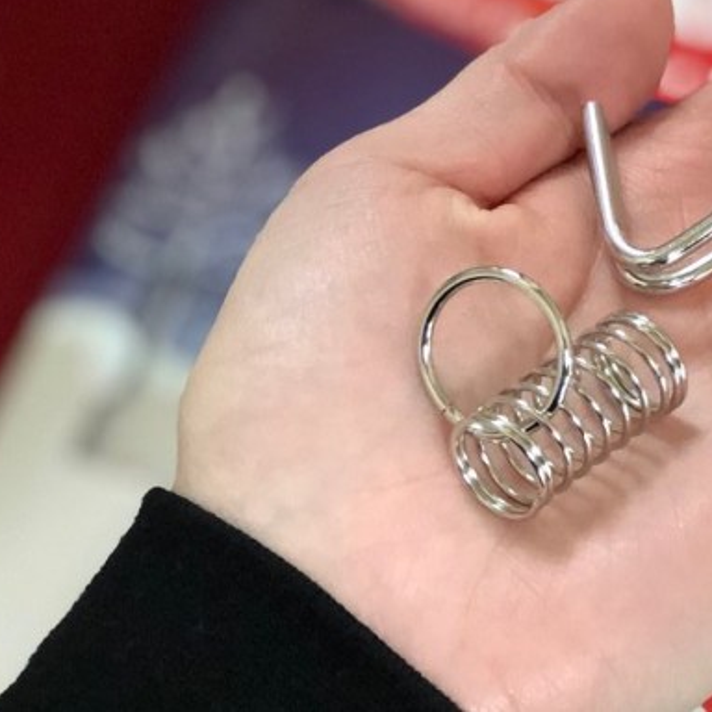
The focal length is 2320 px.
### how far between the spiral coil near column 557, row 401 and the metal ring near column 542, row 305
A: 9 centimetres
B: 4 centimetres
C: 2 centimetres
C

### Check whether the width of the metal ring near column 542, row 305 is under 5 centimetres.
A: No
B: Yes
B

